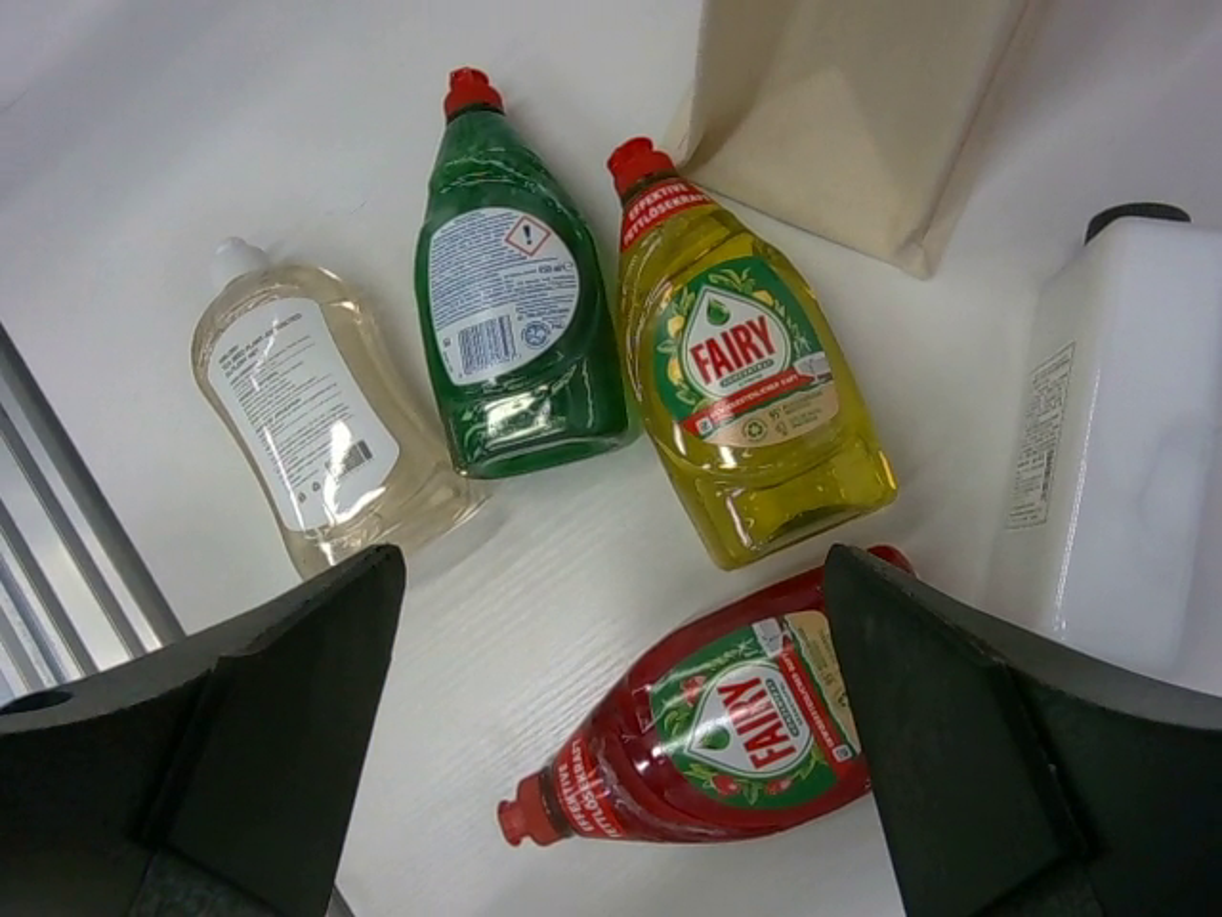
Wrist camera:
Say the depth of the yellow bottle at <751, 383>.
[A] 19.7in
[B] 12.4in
[B] 12.4in

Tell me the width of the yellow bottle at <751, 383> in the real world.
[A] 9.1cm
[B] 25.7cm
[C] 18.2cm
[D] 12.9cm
[A] 9.1cm

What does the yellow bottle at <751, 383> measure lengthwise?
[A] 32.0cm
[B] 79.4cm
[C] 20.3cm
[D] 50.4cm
[C] 20.3cm

